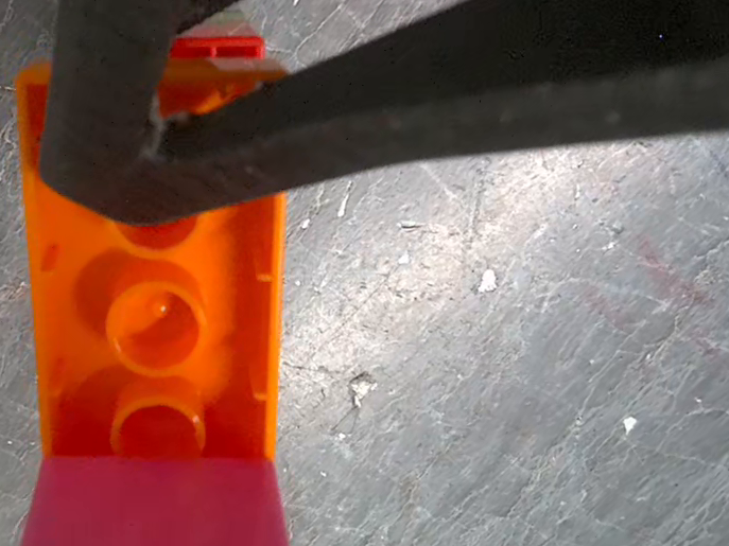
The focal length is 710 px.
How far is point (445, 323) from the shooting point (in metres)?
0.246

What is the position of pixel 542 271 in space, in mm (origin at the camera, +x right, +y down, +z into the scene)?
(50, -1, 245)

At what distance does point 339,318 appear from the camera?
0.237 metres

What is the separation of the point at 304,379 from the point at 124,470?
0.150 metres

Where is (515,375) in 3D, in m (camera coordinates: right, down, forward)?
(0.044, 0.030, 0.258)

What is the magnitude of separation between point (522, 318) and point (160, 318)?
6.77 inches

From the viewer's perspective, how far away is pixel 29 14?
7.10 inches

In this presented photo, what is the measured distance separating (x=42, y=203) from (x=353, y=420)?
0.588 feet

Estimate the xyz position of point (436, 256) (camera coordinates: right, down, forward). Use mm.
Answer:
(19, -6, 236)

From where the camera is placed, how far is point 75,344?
0.305ft

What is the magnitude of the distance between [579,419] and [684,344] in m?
0.038

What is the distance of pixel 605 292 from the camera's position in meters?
0.252

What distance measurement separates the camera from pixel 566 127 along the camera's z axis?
0.212 feet

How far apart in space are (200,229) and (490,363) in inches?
6.94

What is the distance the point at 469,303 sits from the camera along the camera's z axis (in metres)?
0.245

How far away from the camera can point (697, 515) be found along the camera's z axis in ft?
0.965

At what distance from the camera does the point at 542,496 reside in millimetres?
279
